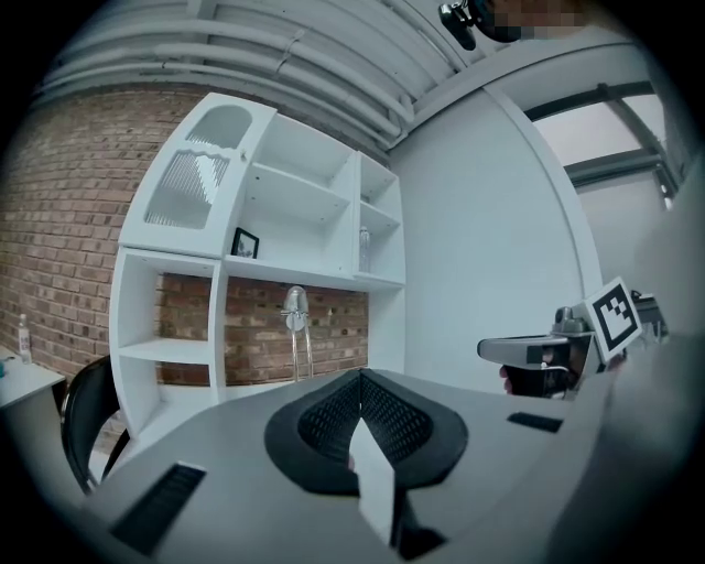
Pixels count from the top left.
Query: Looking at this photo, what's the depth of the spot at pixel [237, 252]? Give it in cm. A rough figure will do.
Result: 51 cm
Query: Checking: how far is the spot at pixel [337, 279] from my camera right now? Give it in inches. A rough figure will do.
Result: 23 in
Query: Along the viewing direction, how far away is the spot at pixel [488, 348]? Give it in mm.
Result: 162 mm
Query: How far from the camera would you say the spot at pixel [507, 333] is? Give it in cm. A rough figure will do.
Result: 59 cm
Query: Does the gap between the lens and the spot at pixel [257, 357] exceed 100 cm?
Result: No
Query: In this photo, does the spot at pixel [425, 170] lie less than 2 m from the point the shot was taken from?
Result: Yes
